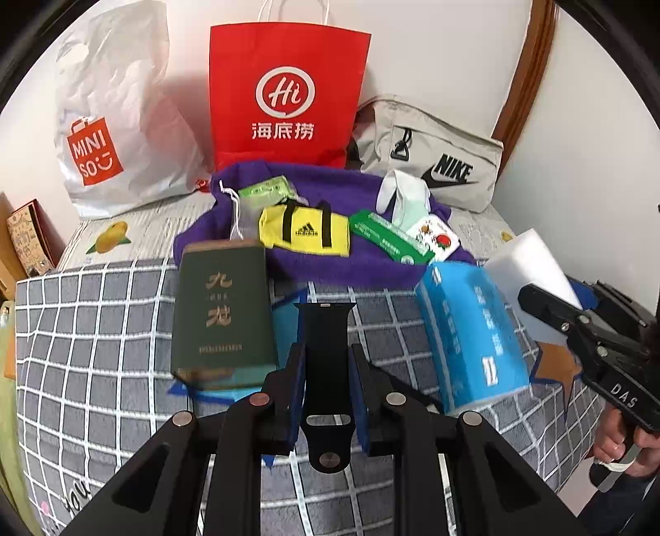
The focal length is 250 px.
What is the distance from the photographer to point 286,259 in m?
0.248

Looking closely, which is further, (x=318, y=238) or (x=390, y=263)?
(x=318, y=238)

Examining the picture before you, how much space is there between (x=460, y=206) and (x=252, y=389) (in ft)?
1.639

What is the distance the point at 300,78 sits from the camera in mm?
269

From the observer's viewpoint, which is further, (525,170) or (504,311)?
(525,170)

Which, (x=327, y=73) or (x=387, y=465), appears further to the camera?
(x=327, y=73)

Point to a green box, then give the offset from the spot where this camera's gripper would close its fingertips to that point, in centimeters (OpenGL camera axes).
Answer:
[223,305], offset (-7.5, 2.1, -4.7)

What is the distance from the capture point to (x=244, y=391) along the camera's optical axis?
20.0 centimetres

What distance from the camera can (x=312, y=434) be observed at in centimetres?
10.6

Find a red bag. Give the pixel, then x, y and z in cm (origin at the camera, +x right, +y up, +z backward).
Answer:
[285, 95], at (-5.8, 27.7, -28.7)

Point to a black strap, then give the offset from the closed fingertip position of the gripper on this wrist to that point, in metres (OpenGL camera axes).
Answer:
[327, 363], offset (0.001, -0.001, 0.016)

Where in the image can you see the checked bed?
(102,331)

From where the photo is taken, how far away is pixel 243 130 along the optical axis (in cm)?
32.2

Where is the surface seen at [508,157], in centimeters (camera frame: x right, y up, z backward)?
(53.3, 37.8, -52.3)

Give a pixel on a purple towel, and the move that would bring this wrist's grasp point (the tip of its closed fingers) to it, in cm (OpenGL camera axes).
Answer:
(330, 186), offset (0.8, 19.9, -26.4)

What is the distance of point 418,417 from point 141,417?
0.738 ft

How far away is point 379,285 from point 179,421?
25.2cm

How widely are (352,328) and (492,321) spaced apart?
14.6 centimetres

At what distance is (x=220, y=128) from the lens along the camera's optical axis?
0.312 m

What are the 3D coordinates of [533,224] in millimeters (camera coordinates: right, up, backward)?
(570, 170, -505)

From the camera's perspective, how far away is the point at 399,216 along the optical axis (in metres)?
0.339

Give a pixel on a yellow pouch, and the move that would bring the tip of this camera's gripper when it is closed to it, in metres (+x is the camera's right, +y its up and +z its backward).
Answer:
[304, 229], offset (-0.025, 0.104, -0.167)

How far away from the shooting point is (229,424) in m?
0.063
